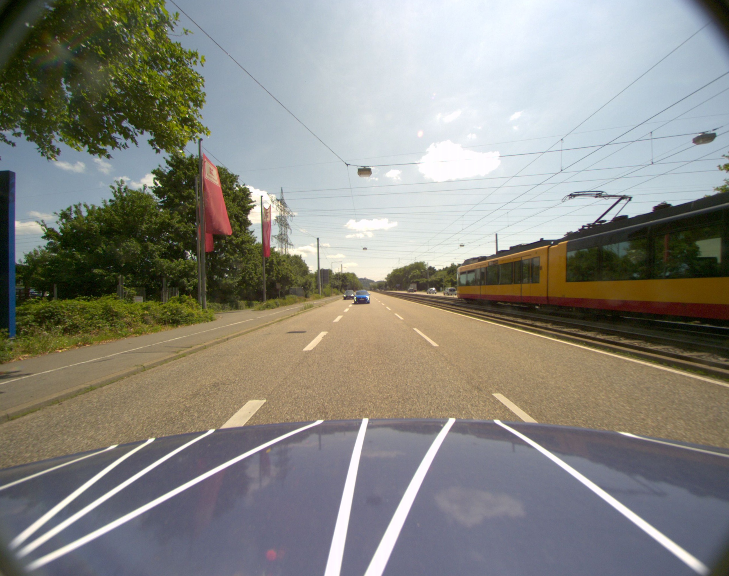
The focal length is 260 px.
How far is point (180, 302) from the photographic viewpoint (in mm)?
12931

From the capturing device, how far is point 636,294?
321 inches

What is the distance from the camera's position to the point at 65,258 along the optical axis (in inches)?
603

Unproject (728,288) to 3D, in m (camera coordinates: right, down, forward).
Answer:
(8.62, -0.05, 6.09)

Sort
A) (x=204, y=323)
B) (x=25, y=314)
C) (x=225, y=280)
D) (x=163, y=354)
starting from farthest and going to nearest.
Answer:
(x=225, y=280) > (x=204, y=323) > (x=25, y=314) > (x=163, y=354)

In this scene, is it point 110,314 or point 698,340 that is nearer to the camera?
point 698,340

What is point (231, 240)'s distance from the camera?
22.3 metres

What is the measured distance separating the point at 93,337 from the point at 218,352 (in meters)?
5.06

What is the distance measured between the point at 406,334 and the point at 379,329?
162cm

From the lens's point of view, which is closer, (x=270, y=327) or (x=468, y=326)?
(x=468, y=326)

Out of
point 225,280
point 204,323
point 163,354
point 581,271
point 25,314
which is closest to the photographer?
point 163,354

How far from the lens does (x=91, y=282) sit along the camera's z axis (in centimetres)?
1681

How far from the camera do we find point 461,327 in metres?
10.0

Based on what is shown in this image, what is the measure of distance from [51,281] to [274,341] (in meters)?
17.8

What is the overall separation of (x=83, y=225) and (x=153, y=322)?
13.3m

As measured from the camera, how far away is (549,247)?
40.5 ft

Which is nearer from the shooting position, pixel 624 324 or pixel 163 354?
pixel 163 354

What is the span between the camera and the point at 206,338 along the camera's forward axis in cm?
920

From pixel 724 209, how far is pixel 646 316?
3.24m

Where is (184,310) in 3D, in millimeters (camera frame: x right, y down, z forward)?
(-8668, 928, 12249)

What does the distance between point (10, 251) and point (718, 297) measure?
58.6 ft

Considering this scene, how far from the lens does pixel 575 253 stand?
34.7 feet

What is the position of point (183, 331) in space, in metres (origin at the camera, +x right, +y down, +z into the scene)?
(-7.83, 1.73, 10.98)
